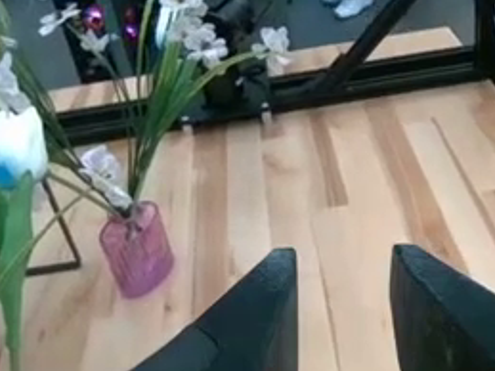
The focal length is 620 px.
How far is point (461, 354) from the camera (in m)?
0.072
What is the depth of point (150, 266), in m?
0.591
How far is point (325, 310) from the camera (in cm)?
55.5
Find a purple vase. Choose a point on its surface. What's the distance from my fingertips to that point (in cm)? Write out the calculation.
Where the fingertips would meet: pixel (350, 274), depth ≈ 11.0 cm
Purple vase: pixel (132, 238), depth ≈ 57.1 cm
Ahead = object depth − fingertip depth = 57.1 − 11.0 = 46.1 cm
Right of the fingertips ≈ -15.8 cm
Down from the fingertips ≈ 4.7 cm
Distance = √(ahead² + right² + down²) = √(46.1² + (-15.8)² + 4.7²) = 49.0 cm
